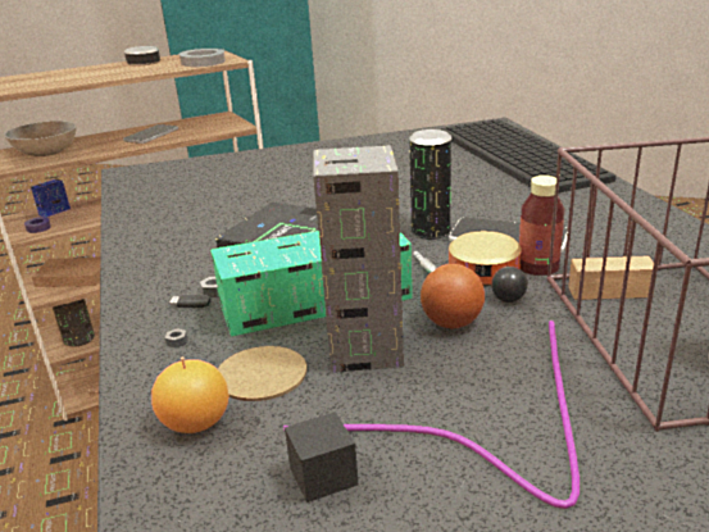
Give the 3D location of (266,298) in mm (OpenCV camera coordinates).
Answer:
(-91, 34, 749)

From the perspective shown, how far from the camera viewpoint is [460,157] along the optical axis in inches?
49.10

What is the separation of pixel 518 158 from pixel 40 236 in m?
1.229

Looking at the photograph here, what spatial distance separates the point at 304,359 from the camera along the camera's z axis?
2.325 ft

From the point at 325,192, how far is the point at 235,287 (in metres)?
0.181

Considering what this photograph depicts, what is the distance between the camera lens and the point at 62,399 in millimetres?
2078

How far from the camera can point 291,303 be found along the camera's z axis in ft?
2.496

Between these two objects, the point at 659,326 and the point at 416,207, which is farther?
the point at 416,207

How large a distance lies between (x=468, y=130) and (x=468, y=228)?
1.421ft

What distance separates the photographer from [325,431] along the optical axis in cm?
54.2

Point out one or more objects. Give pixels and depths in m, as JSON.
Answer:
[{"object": "block", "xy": [322, 457], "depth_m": 0.521}, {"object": "ball", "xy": [509, 283], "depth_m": 0.762}]

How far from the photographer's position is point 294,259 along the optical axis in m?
0.755

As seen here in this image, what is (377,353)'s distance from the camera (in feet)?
2.221

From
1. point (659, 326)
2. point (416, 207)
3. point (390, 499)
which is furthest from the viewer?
point (416, 207)

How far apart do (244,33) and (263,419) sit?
8.038 ft

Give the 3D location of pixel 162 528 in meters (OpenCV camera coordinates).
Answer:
(-0.140, 0.192, 0.521)

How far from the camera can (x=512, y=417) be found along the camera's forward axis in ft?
1.992
